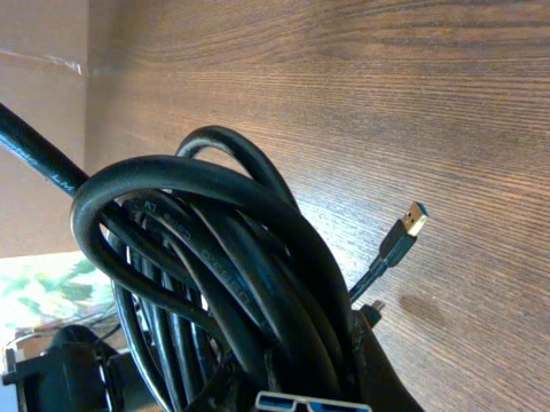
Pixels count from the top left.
depth of the spot at (233,226)
A. 147 millimeters B. 47 millimeters C. 83 millimeters
Answer: C.
depth of the spot at (177,224)
A. 89 millimeters B. 173 millimeters C. 46 millimeters
Answer: A.
depth of the spot at (159,54)
A. 66 millimeters B. 131 millimeters C. 515 millimeters D. 259 millimeters
Answer: C.
depth of the spot at (371,118)
A. 391 millimeters B. 242 millimeters
Answer: B.
depth of the spot at (338,228)
A. 131 millimeters B. 269 millimeters
Answer: B.
depth of the spot at (296,157)
A. 303 millimeters B. 644 millimeters C. 1370 millimeters D. 2912 millimeters
Answer: A.
The spot at (233,226) and the spot at (425,351): distance?
A. 98 millimeters B. 51 millimeters C. 187 millimeters D. 357 millimeters
Answer: C.
